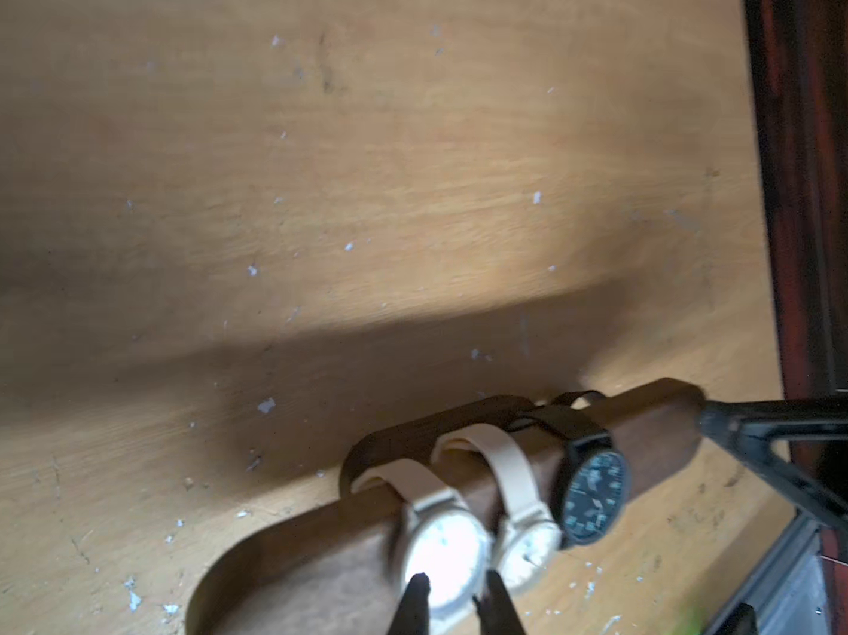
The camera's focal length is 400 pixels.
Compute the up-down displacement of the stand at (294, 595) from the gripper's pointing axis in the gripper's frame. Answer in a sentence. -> To bring the jaws onto the stand at (294, 595) vertically in the wrist view, the gripper should travel 1.0 cm down.
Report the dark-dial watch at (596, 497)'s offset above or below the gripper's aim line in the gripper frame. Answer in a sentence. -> In the gripper frame, the vertical correction needed to align with the dark-dial watch at (596, 497) is 3.1 cm down.
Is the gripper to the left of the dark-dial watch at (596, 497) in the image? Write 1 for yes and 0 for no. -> 1
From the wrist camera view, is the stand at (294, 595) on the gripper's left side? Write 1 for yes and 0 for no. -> 1
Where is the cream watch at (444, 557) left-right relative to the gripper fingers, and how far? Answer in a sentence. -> The off-center distance of the cream watch at (444, 557) from the gripper centerline is 0.1 cm to the left.
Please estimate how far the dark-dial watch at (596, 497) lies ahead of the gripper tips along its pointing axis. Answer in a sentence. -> Only counting the approach direction, the dark-dial watch at (596, 497) is forward of the fingertip plane by 6.0 cm.
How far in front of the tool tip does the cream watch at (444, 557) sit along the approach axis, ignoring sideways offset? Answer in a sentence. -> In the gripper's forward direction, the gap from the tips to the cream watch at (444, 557) measures 2.0 cm.
